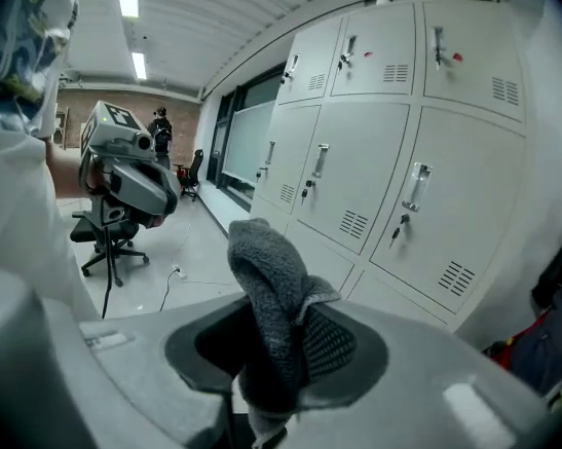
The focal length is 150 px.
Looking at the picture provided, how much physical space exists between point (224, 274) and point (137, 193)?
154.8 centimetres

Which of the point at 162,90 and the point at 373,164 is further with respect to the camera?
the point at 162,90

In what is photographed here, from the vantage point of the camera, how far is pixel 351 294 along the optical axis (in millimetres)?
415

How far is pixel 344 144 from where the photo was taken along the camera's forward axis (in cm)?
39.1

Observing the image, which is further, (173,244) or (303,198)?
(173,244)

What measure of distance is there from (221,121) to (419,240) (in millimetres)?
4008

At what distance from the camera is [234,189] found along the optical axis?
299.7 centimetres

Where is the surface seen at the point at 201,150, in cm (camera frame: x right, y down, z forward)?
(-178.9, -165.3, 302.8)

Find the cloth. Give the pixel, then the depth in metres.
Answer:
[273,300], 0.082 metres

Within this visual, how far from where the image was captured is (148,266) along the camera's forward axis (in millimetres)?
1228

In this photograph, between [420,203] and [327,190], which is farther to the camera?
[327,190]

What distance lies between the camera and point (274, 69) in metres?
1.663

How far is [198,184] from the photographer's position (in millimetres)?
3379

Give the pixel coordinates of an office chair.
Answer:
(126,230)

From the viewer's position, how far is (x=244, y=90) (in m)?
2.473

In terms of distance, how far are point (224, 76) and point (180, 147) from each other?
220.3cm

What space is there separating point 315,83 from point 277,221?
0.559 metres

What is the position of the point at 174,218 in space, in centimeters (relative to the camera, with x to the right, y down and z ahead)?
(-175.1, -8.1, 223.5)

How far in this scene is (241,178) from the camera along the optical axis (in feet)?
8.222
